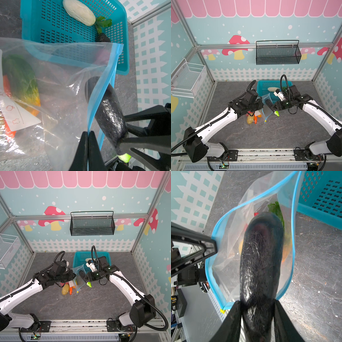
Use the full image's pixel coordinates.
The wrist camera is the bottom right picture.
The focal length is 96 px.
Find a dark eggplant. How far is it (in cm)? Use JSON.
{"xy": [260, 259], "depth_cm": 8.0}
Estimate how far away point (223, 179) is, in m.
0.517
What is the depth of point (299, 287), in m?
0.256
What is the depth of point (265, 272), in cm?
8.0
